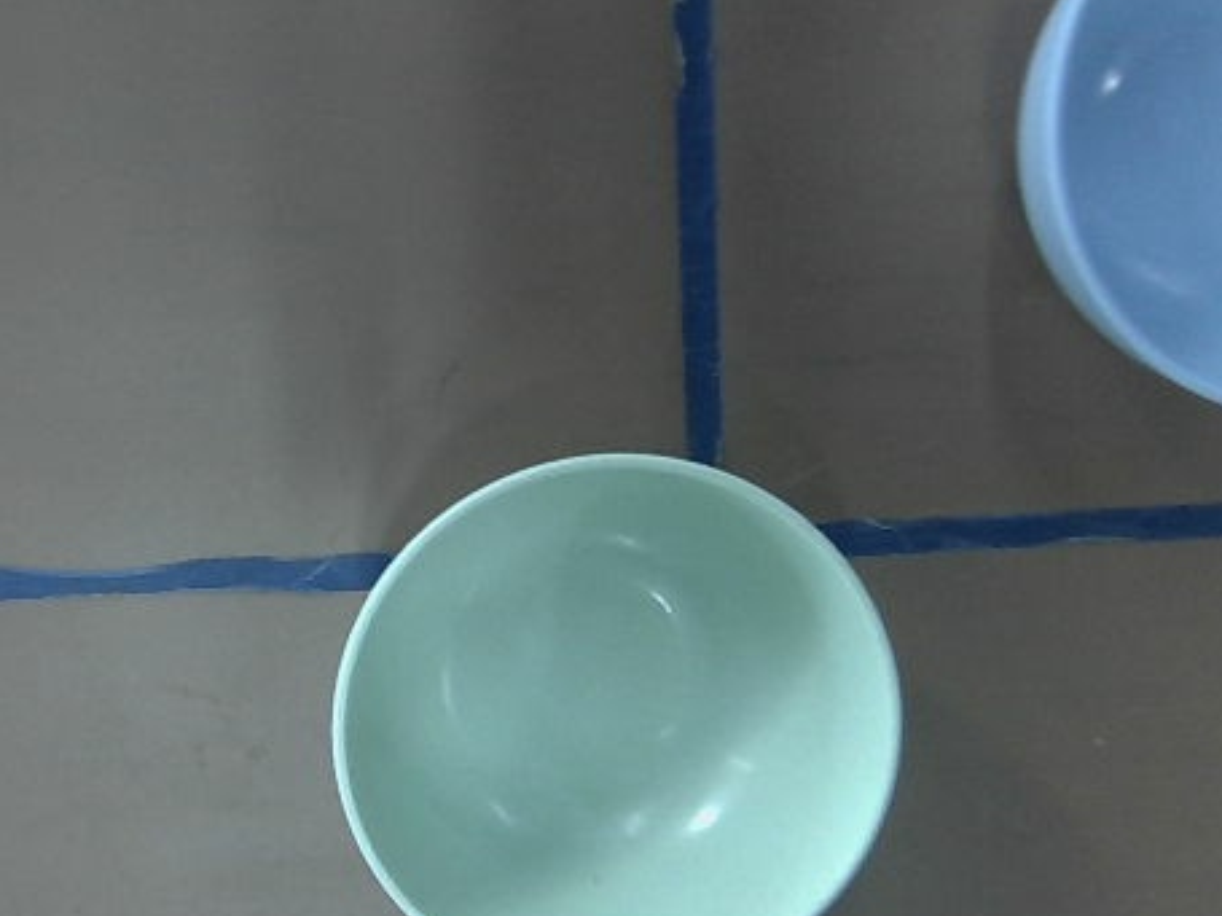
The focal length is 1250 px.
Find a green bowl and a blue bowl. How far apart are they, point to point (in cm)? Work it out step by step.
Green bowl: at (619, 702), depth ≈ 34.2 cm
Blue bowl: at (1156, 81), depth ≈ 31.3 cm
Difference across the image ≈ 20.7 cm
Depth difference = 34.2 - 31.3 = 2.9 cm
Distance = sqrt(difference across the image^2 + depth difference^2) = sqrt(20.7^2 + 2.9^2) = 20.9 cm
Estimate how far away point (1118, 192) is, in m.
0.319
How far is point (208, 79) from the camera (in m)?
0.321
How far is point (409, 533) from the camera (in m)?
0.344
